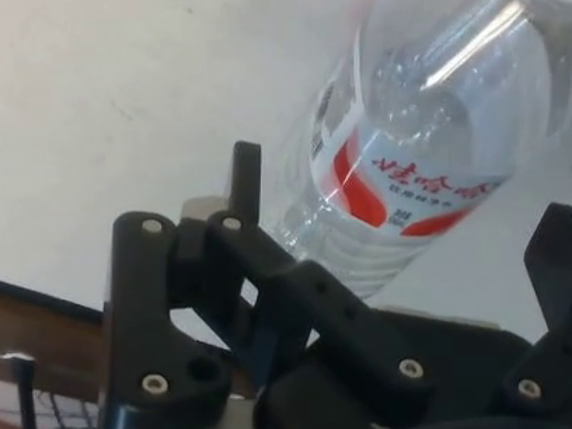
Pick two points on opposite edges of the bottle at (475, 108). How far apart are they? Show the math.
Real span ≈ 6.4 cm
Edges: (350, 46), (547, 144)
Span in the image = √((547 - 350)² + (144 - 46)²) = 220 px
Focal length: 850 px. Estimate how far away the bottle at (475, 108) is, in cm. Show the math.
Depth = focal length × real span / span in the image = 850 × 6.4 / 220 = 24.7 cm
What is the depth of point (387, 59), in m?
0.24
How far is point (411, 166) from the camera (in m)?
0.25
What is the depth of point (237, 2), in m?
0.29
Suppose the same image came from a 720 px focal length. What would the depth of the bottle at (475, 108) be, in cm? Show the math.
Depth = focal length × real span / span in the image = 720 × 6.4 / 220 = 20.9 cm
